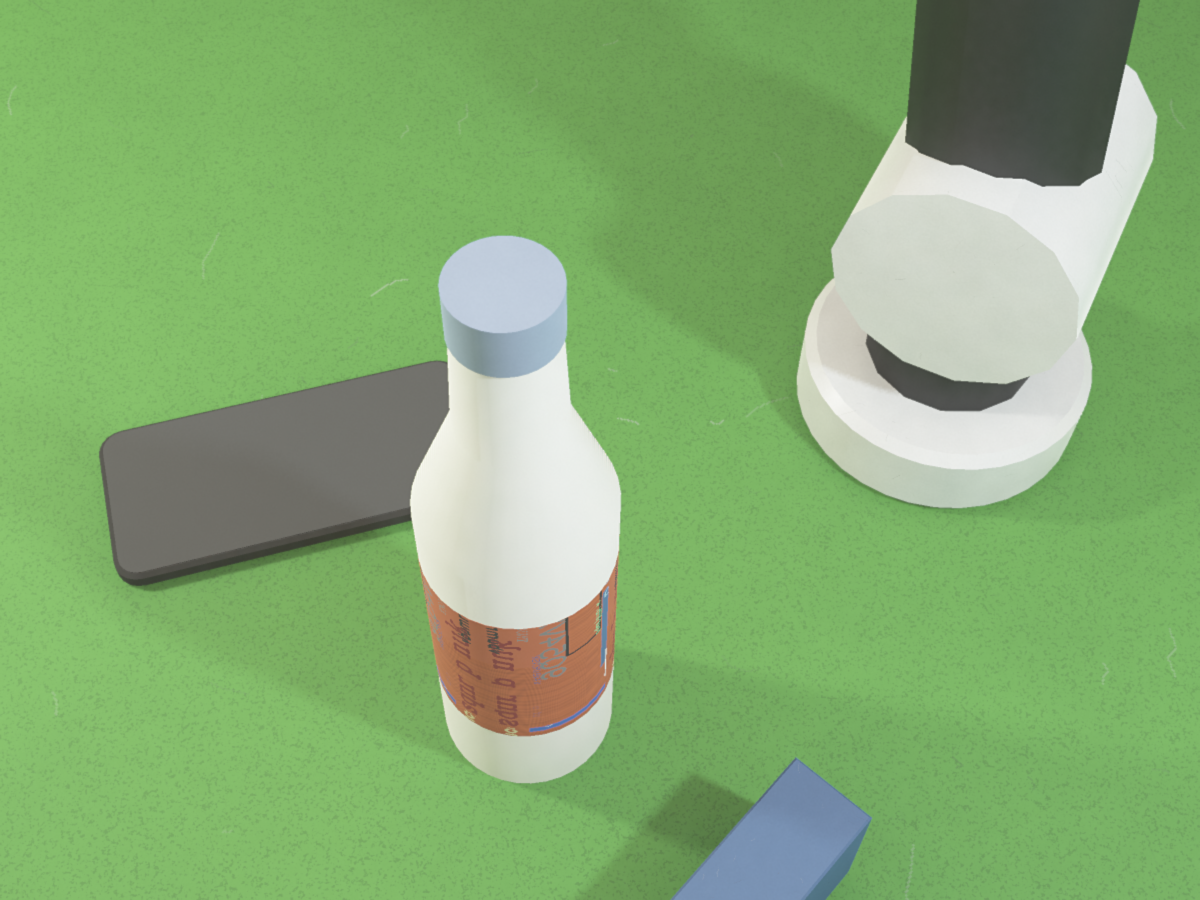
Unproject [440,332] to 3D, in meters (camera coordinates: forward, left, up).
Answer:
(0.641, 0.068, 0.050)

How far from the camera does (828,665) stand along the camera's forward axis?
21.84 inches

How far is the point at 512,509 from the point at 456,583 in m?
0.036

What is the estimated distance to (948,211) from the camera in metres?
0.480

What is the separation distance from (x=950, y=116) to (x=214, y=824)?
0.339 meters

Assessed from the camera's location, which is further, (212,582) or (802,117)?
(802,117)

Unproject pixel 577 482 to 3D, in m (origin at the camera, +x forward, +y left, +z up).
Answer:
(0.404, 0.006, -0.009)

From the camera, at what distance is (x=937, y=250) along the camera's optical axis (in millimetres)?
495

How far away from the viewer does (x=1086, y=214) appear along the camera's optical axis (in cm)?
48.8

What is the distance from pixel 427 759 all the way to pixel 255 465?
140mm

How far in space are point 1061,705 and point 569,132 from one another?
1.129 ft

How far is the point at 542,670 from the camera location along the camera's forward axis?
0.456 meters

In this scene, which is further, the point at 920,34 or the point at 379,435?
the point at 379,435

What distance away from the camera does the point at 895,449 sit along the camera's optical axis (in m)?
0.570

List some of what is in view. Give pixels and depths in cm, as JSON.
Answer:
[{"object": "phone", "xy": [269, 473], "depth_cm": 59.0}]

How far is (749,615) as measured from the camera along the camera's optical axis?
0.566m

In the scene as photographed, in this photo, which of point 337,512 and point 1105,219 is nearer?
point 1105,219

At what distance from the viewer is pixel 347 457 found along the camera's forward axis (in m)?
0.594
